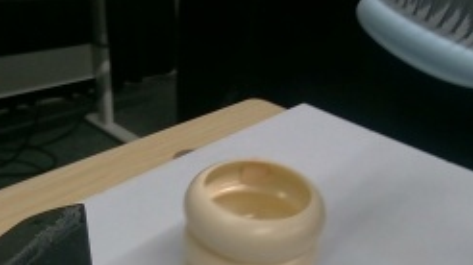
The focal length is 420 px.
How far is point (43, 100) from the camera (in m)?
2.035
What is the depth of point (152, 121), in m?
2.041
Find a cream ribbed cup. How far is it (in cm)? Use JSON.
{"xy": [252, 204], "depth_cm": 34.7}
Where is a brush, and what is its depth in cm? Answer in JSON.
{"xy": [460, 20], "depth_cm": 18.9}
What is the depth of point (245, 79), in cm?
164.5
